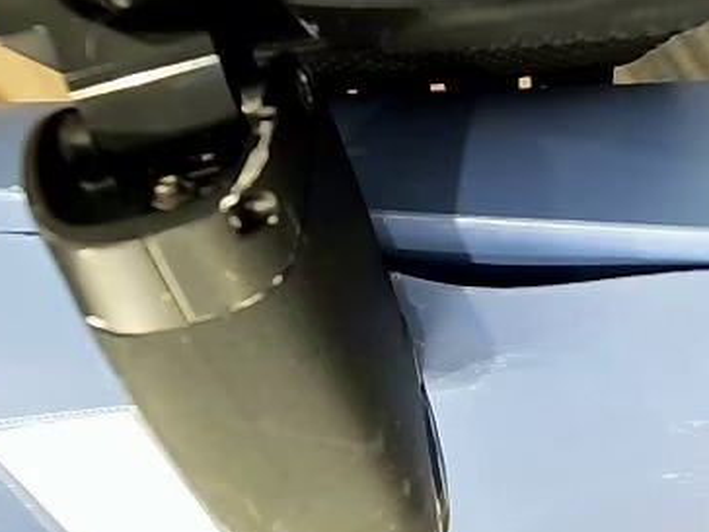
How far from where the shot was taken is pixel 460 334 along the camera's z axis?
0.326ft

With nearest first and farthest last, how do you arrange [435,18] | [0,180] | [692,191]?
1. [435,18]
2. [692,191]
3. [0,180]

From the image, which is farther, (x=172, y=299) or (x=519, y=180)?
(x=519, y=180)

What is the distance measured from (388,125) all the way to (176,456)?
61mm

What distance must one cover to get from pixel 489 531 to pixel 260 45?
145 mm

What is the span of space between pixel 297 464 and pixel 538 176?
0.175ft

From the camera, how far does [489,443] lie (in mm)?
125

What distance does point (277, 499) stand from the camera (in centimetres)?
7.1

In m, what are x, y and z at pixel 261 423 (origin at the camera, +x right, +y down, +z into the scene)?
(-0.010, 0.017, 0.065)

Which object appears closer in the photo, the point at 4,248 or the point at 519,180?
the point at 519,180

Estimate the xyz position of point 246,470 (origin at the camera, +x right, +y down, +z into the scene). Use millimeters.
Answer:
(-12, 23, 69)

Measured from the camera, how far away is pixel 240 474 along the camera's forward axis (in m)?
0.069

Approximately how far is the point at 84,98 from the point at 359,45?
28 mm

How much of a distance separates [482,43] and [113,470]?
144mm

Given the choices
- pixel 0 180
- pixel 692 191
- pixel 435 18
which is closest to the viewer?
pixel 435 18

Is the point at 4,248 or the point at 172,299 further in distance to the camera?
the point at 4,248

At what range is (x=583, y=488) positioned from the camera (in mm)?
135

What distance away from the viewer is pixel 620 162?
0.087 metres

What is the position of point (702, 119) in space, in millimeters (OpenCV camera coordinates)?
(57, -24, 90)

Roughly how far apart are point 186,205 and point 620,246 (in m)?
0.059

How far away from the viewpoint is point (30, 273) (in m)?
0.114

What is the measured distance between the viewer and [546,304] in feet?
0.296

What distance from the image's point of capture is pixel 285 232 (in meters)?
0.057
